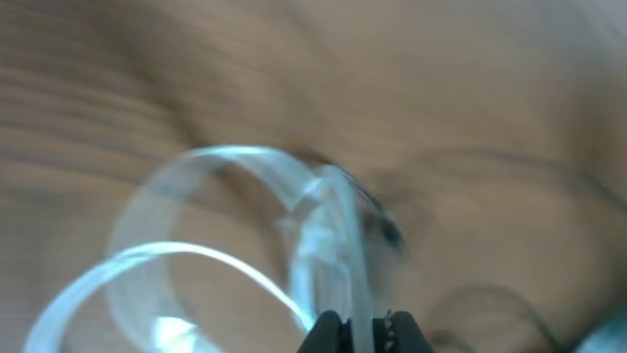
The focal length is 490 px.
the surface at (466, 93) z-depth = 44.4 centimetres
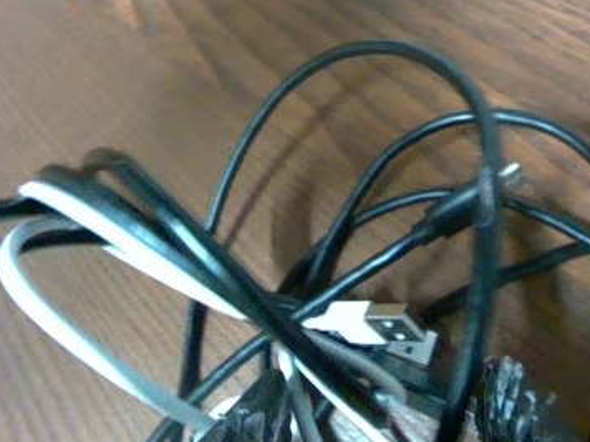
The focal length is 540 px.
the surface at (188, 53) z-depth = 26.6 centimetres
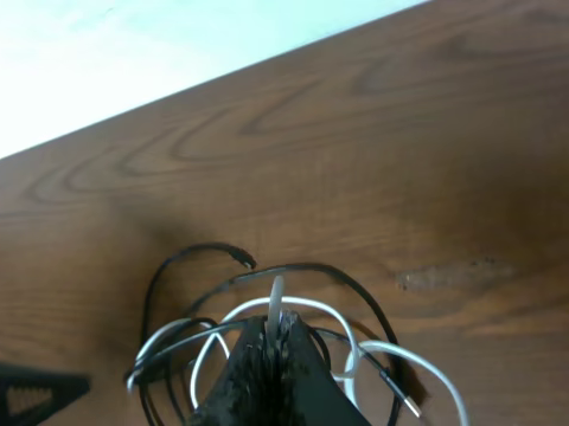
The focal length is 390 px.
the surface at (96, 221) z-depth = 49.3 centimetres
